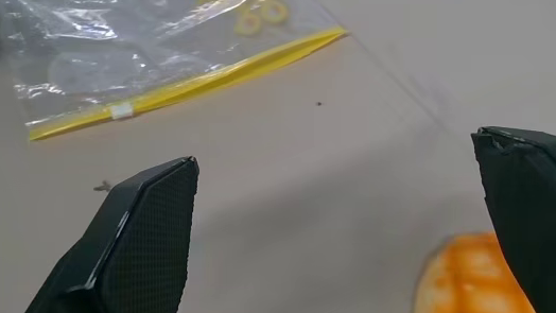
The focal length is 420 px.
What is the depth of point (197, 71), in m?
0.261
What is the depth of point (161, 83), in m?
0.250
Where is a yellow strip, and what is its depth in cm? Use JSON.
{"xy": [278, 56], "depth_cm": 28.3}
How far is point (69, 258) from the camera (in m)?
0.062
